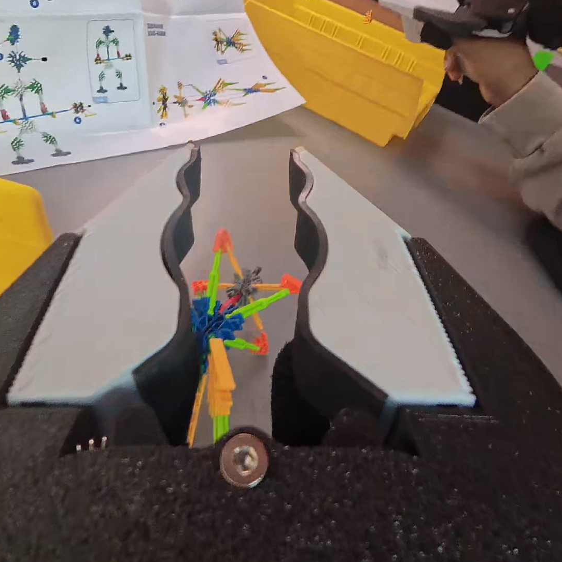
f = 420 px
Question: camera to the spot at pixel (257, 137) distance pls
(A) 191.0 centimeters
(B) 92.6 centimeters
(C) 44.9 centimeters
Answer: (C)

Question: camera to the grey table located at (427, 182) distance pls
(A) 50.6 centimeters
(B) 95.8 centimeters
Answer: (A)

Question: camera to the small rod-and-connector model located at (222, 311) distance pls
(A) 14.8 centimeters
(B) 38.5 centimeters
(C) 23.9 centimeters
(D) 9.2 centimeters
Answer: (C)

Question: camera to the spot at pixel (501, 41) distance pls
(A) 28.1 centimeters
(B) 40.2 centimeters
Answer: (B)

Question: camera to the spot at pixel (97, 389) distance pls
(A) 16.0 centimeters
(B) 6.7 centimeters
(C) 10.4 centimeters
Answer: (B)

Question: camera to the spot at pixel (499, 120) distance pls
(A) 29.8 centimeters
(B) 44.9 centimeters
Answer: (B)

